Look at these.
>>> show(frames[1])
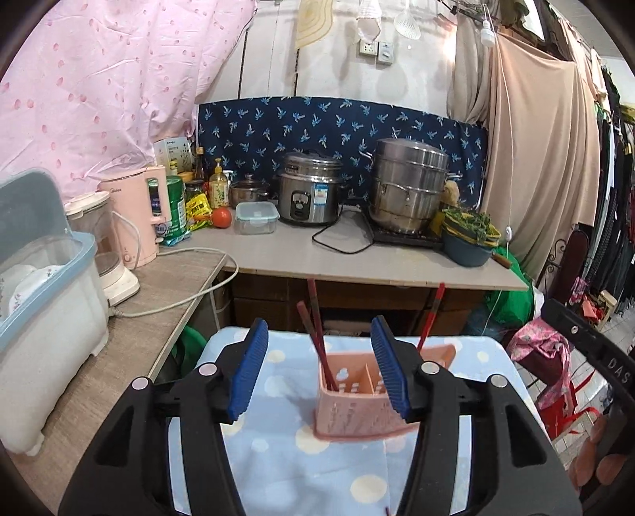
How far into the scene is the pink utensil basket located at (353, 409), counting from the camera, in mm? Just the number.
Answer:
237
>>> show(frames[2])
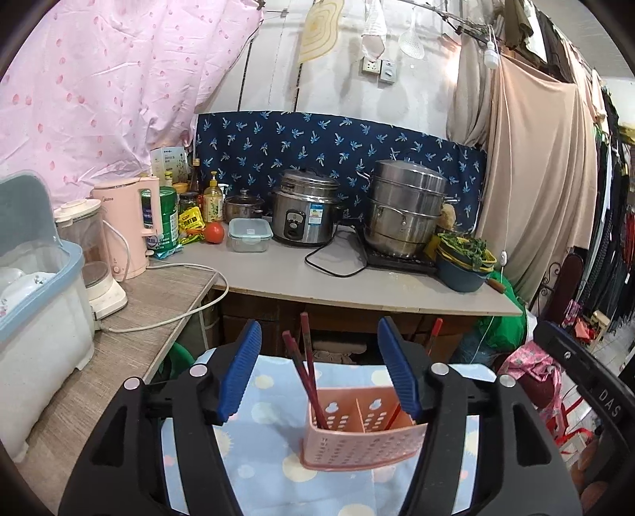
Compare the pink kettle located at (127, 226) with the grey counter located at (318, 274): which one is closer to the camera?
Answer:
pink kettle
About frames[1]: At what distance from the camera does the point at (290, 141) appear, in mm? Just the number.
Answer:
1020
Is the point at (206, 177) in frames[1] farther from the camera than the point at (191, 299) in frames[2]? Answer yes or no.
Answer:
Yes.
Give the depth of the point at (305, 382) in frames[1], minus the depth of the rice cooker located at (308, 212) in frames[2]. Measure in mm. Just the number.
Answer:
-452
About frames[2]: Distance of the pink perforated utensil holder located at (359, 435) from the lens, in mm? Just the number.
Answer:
198
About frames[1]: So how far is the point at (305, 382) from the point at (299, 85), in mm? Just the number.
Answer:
1210
